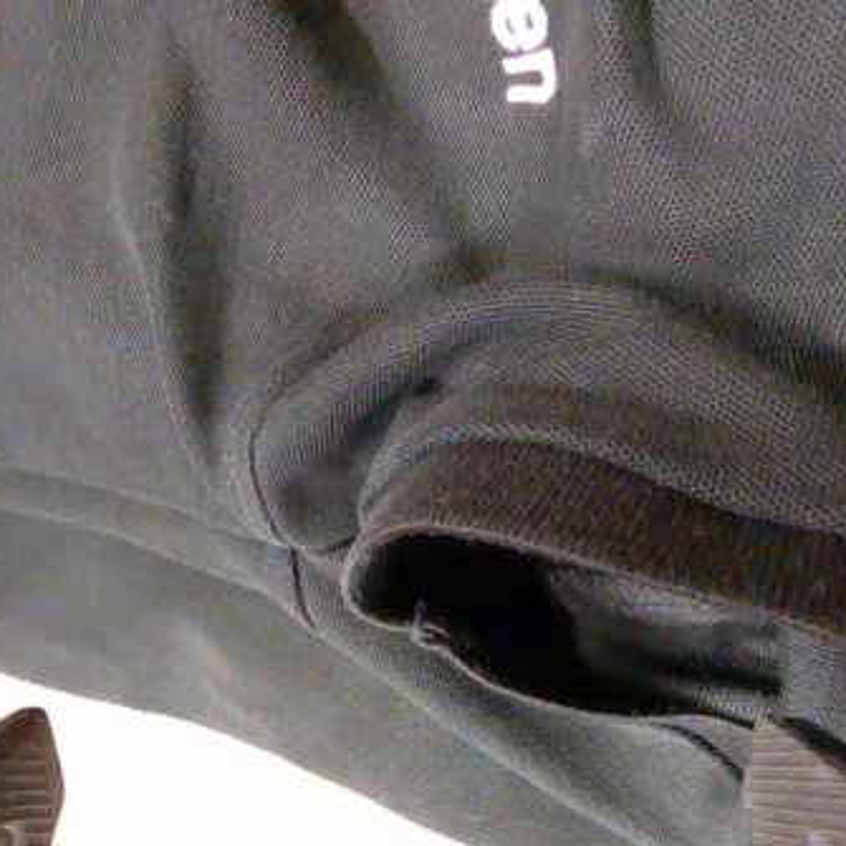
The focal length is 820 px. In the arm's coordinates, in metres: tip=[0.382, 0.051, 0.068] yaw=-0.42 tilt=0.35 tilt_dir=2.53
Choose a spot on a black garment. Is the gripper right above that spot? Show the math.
Black garment: at (460, 438)
Going straight down, the gripper lands at: (549, 506)
Gap right in the image ~ -0.009 m
Gap up in the image ~ 0.022 m
Image right, in the arm's axes = (cos(yaw), sin(yaw)) = (cos(-0.42), sin(-0.42)) = (0.913, -0.408)
Image up, in the arm's axes = (-sin(yaw), cos(yaw)) = (0.408, 0.913)
Move = gap right * image right + gap up * image up = -0.009 * (0.913, -0.408) + 0.022 * (0.408, 0.913) = (0.001, 0.024) m
Target = tip + move = (0.382, 0.051) + (0.001, 0.024) = (0.383, 0.075) m
Length of the move = sqrt(0.001**2 + 0.024**2) = 0.024 m
Lined up (within 0.02 m)? 0.024 >= 0.02, so no
